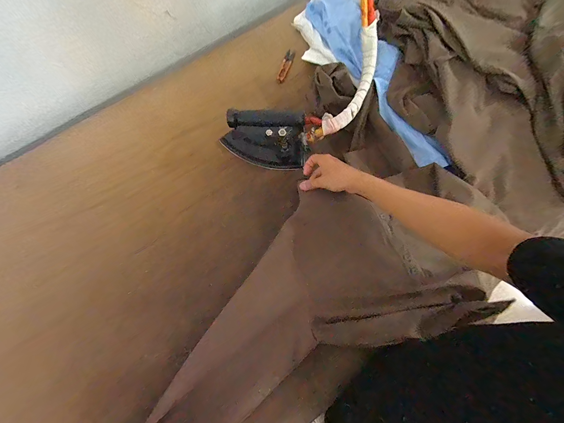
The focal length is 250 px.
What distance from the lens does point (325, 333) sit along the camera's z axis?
0.481m

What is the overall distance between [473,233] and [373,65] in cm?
38.5

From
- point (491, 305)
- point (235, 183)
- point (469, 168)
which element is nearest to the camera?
point (491, 305)

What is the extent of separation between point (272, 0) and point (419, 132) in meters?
0.609

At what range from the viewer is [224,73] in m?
0.651

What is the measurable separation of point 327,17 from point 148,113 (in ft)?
1.602

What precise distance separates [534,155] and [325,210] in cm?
41.4

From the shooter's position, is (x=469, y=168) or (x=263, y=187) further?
(x=263, y=187)

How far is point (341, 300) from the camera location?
507 mm

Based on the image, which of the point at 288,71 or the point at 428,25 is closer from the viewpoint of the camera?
the point at 428,25

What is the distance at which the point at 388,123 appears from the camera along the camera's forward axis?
0.550 m

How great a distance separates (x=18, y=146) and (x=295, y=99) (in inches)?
29.14

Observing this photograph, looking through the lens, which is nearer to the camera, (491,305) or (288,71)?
(491,305)

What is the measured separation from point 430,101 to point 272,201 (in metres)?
0.393

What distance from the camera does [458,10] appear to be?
1.726 feet

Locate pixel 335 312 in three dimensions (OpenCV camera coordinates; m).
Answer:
(0.106, 0.202, 0.499)

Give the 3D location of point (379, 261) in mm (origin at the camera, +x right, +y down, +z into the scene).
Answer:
(202, 103, 516)

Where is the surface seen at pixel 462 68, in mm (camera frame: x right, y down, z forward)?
(349, -275, 483)

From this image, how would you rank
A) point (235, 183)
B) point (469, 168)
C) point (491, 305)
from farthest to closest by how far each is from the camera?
point (235, 183) → point (469, 168) → point (491, 305)

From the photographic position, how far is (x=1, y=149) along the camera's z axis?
0.644 m

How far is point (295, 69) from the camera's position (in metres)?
0.628

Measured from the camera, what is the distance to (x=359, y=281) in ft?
1.695

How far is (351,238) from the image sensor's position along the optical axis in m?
0.529
